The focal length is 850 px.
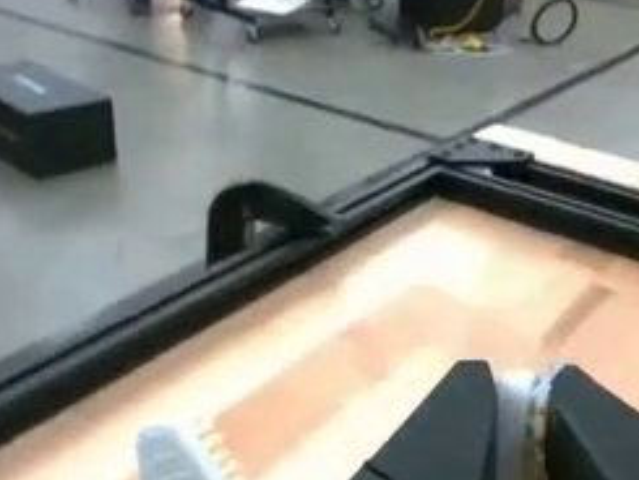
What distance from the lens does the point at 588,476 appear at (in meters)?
0.08

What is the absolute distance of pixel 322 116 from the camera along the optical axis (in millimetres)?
3291

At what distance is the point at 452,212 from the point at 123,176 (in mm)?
2283

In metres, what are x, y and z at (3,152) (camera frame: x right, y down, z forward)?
(-0.965, -0.271, 2.778)

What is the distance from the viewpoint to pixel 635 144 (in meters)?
3.05

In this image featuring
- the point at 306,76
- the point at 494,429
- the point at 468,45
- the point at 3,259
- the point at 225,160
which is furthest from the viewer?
the point at 468,45

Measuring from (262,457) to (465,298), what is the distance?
0.562 ft

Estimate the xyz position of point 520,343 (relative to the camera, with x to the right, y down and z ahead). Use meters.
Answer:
(0.107, 0.055, 0.438)

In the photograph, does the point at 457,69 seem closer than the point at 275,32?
Yes

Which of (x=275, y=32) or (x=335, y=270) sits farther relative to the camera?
(x=275, y=32)

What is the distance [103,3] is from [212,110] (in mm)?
1641

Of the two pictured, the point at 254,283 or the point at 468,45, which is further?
the point at 468,45

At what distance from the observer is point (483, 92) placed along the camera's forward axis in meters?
3.56

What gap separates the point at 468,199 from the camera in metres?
0.59

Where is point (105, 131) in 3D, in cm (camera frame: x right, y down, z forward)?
(-66.4, -34.2, 279.4)

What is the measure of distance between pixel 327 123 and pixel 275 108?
0.806 ft

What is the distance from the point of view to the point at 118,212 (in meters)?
2.52

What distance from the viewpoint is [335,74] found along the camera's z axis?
368.3 cm

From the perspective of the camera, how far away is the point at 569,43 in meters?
4.35

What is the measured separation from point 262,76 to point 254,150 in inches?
31.04

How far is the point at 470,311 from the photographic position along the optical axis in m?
0.46

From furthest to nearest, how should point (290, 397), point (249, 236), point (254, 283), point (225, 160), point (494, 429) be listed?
1. point (225, 160)
2. point (249, 236)
3. point (254, 283)
4. point (290, 397)
5. point (494, 429)

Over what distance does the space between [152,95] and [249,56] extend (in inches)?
25.02
